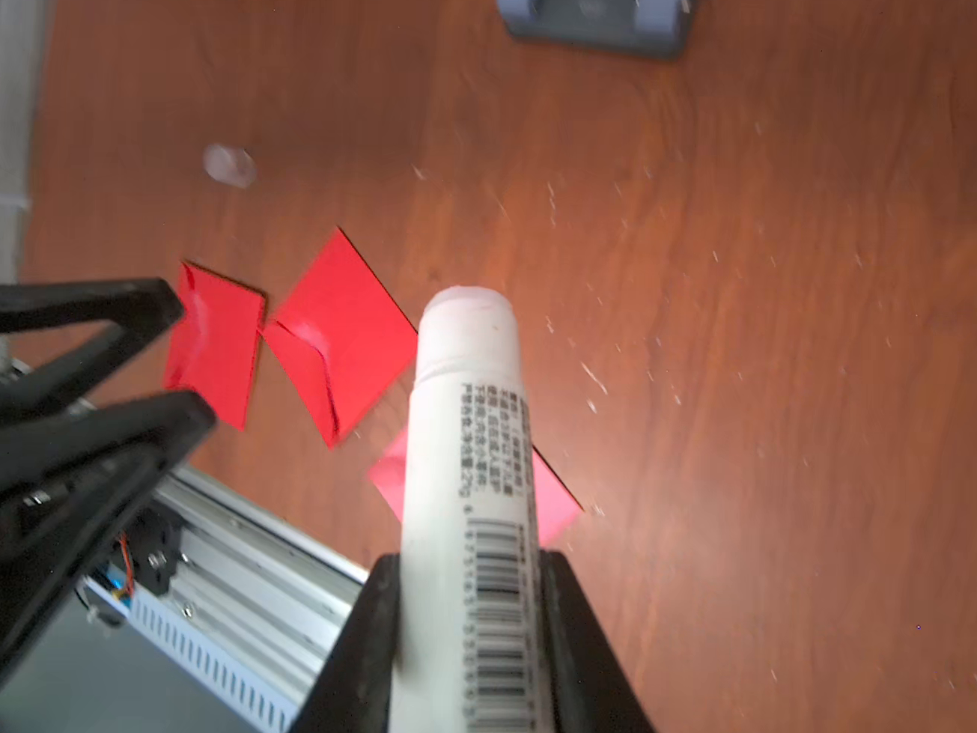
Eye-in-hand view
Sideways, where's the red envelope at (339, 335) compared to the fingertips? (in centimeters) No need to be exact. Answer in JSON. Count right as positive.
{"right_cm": -10}
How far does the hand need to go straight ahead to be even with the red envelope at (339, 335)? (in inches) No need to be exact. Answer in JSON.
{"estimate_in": 10}
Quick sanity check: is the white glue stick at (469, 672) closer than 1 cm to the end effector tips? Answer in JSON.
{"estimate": false}
